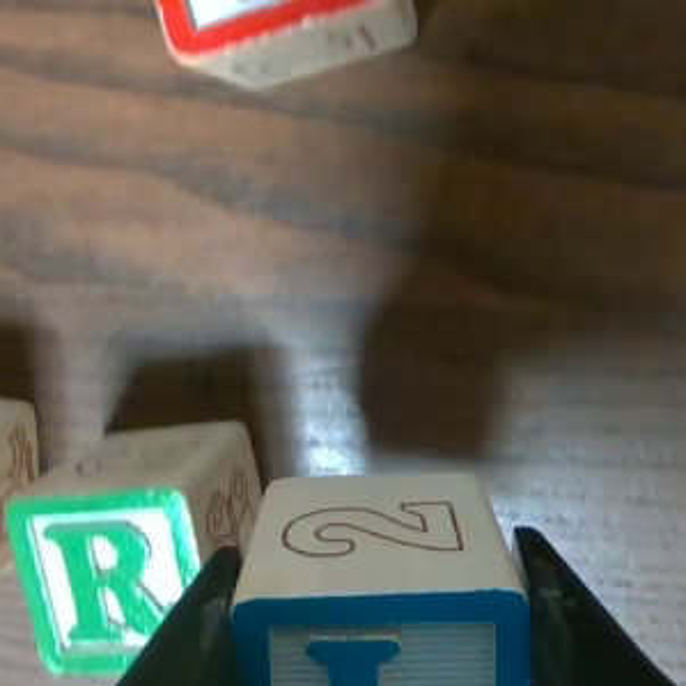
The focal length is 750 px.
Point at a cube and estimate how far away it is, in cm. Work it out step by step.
Pixel: (382, 602)
Endpoints: (232, 613), (528, 613)
Span in pixels = 528 - 232 = 296 px
Physical span ≈ 3.0 cm
Distance from the camera = focal length * physical span / span in pixels = 750 * 3.0 / 296 = 7.6 cm
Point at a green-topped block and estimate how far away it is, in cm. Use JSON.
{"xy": [127, 515], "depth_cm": 10.7}
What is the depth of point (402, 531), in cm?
8.9
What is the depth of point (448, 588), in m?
0.08
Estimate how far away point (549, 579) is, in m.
0.08
